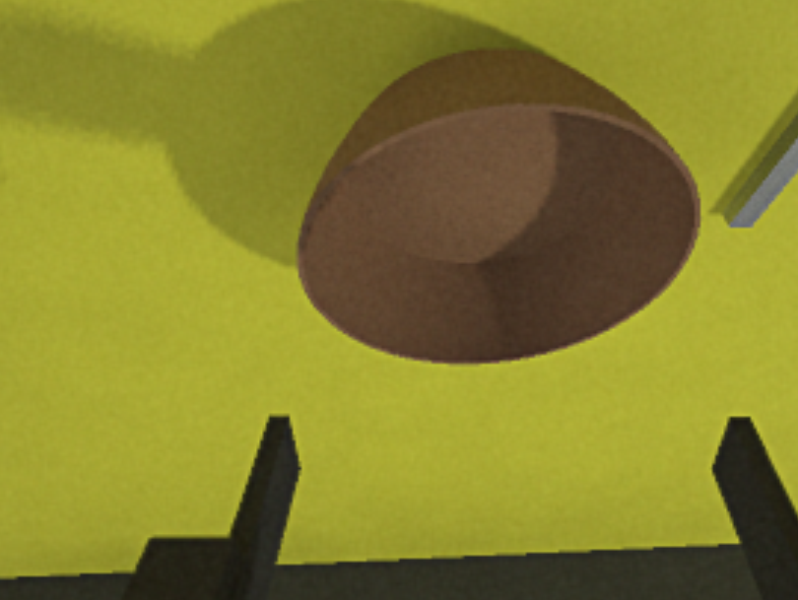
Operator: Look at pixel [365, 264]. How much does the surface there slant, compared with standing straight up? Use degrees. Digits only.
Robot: 20
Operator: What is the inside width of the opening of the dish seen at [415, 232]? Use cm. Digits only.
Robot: 11.1
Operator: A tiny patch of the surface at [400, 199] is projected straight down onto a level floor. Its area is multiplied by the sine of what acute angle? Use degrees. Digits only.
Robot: 90
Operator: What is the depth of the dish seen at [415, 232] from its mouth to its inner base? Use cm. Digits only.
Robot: 3.7
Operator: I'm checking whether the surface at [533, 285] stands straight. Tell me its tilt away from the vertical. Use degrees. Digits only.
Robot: 20
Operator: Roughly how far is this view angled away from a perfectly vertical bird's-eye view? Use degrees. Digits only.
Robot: 55
